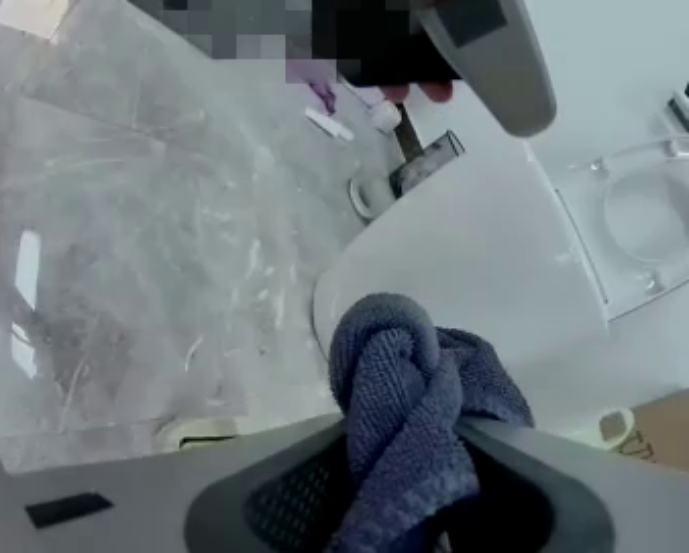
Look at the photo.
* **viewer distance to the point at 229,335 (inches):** 17.3
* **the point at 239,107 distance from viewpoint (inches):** 25.0
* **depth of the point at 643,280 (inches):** 19.7
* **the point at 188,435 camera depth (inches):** 11.9
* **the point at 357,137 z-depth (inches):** 41.2
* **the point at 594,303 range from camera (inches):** 9.9
